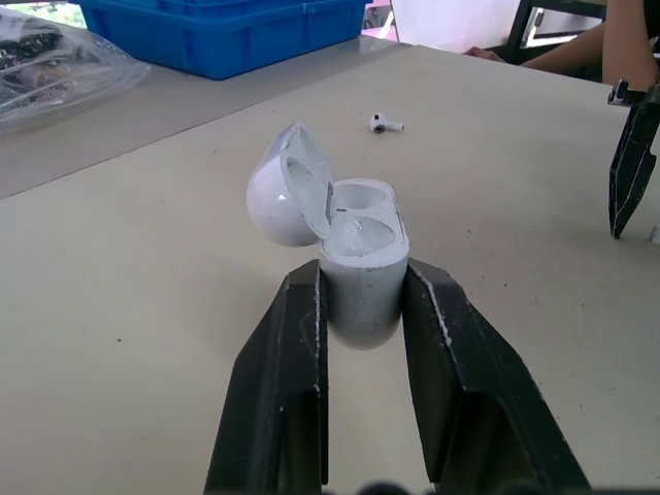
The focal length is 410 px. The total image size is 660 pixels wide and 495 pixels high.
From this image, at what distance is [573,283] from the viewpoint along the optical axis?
0.674 feet

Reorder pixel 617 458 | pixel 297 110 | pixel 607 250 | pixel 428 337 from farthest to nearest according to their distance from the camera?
pixel 297 110, pixel 607 250, pixel 617 458, pixel 428 337

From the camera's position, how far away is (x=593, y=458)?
13.6 cm

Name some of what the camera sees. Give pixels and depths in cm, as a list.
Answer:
- case [361, 272]: 8.1 cm

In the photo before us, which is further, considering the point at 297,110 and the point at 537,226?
the point at 297,110

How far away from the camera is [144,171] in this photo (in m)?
0.264

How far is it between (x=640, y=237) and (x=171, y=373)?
0.871 ft

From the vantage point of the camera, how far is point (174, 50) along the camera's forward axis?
16.69 inches

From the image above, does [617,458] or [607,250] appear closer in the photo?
[617,458]

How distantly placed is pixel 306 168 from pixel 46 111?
31.1 cm

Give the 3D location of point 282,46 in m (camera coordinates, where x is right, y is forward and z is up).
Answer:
(-0.059, 0.488, 0.241)

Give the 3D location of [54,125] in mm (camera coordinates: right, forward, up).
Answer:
(-215, 312, 94)

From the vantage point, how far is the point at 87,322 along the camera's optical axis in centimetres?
16.4

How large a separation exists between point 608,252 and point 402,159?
14.6cm

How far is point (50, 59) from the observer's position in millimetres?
334

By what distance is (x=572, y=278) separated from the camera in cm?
20.8

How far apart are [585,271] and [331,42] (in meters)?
0.505

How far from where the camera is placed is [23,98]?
0.298 meters
